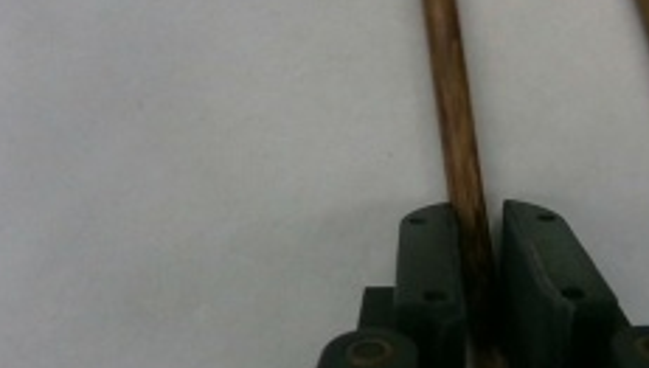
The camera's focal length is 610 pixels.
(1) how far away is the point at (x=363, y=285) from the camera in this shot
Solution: Approx. 11.0 centimeters.
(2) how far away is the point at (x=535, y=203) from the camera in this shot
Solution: Approx. 10.4 centimeters.
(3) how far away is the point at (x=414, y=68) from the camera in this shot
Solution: Approx. 10.7 centimeters.
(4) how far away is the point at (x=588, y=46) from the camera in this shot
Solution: Approx. 10.2 centimeters.
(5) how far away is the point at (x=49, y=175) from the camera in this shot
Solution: Approx. 11.6 centimeters.
